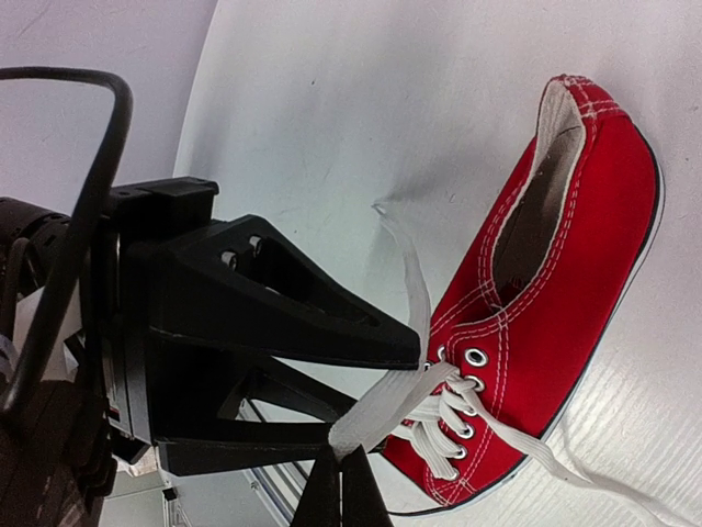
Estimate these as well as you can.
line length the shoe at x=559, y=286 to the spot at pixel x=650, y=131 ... 9.2cm.
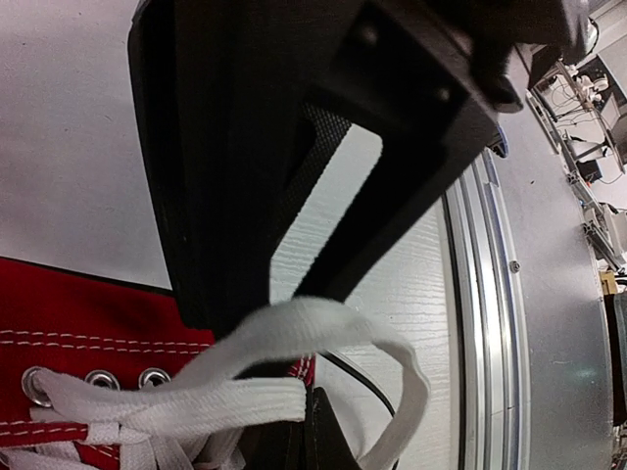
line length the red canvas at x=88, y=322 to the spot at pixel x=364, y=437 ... 14.4cm.
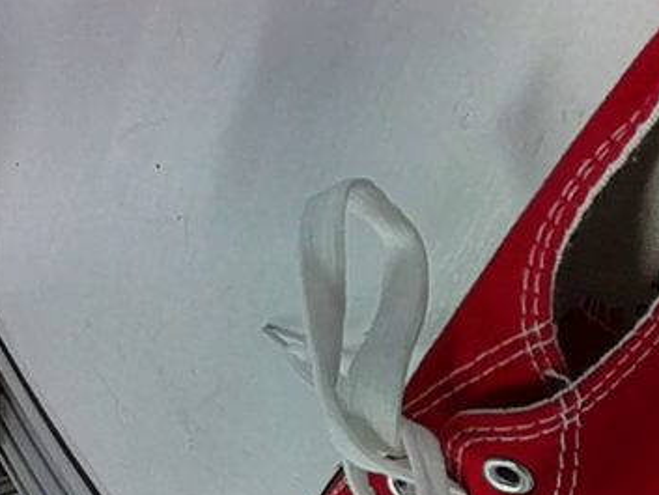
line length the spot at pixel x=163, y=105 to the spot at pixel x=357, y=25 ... 11.0cm.
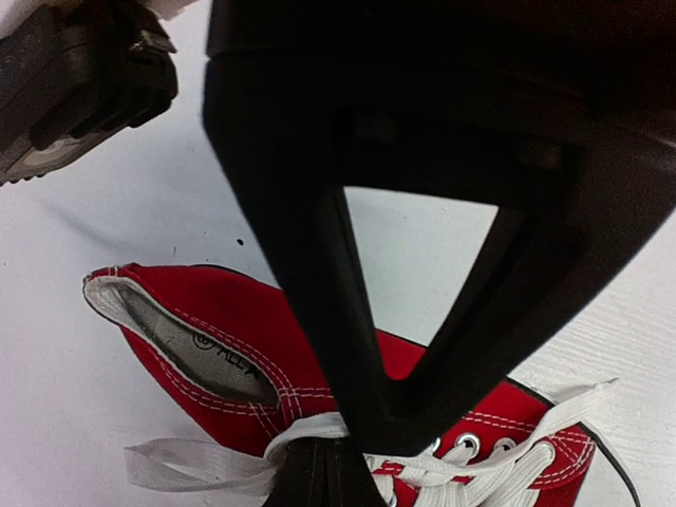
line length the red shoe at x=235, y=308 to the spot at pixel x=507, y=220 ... 10.3cm.
